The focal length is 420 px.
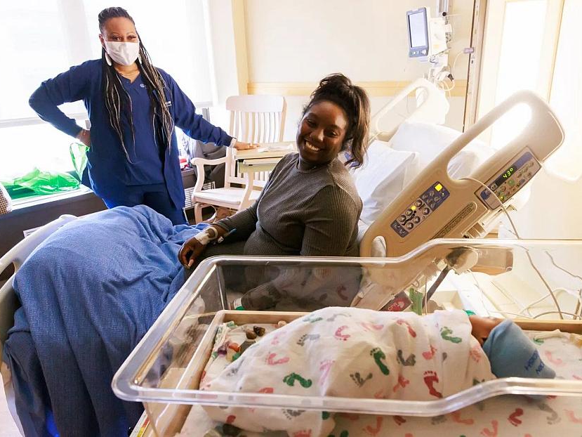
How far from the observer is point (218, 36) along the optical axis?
11.7ft

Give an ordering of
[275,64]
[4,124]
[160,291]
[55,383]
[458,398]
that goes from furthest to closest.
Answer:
[275,64] → [4,124] → [160,291] → [55,383] → [458,398]

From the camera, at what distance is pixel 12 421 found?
1678 mm

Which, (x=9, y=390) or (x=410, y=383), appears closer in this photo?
(x=410, y=383)

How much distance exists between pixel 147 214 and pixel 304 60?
7.06ft

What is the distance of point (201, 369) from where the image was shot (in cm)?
89

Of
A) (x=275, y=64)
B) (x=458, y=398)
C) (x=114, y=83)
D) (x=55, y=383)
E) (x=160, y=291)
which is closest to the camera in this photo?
(x=458, y=398)

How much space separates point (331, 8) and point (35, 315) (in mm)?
2927

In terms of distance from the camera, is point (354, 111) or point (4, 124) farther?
point (4, 124)

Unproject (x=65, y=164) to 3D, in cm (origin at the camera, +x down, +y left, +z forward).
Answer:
(-43, 176, 331)

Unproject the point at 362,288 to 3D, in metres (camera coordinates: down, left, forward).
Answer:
(0.19, -0.20, 1.16)

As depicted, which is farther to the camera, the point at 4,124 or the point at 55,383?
the point at 4,124

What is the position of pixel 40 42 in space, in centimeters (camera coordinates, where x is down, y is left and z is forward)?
(-120, 170, 287)

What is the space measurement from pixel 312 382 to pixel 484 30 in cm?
244

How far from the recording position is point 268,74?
3597 millimetres

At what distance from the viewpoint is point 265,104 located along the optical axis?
321 cm

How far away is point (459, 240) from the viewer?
1.13 meters

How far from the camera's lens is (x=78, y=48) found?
300cm

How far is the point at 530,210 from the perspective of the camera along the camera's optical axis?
203cm

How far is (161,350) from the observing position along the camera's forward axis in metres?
0.81

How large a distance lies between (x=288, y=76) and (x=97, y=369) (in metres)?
2.87

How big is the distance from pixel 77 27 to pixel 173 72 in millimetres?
772

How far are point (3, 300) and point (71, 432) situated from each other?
0.43 m
